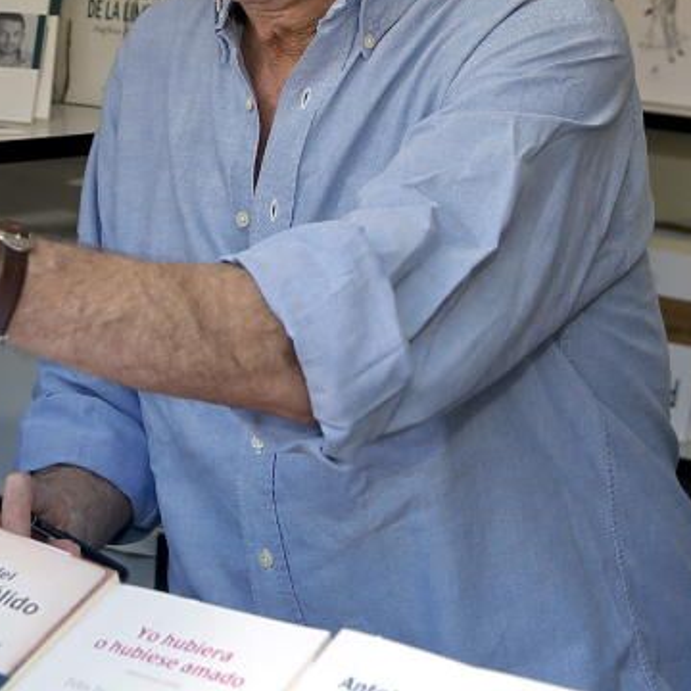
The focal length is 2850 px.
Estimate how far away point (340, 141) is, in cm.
161.9
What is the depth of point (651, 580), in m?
1.625
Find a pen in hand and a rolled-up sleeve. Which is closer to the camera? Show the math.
Pen in hand: at (43, 526), depth ≈ 163.3 cm
Rolled-up sleeve: at (469, 227), depth ≈ 141.3 cm
Comparison: 141.3 < 163.3
Closer to the camera: rolled-up sleeve
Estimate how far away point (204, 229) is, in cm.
170.9
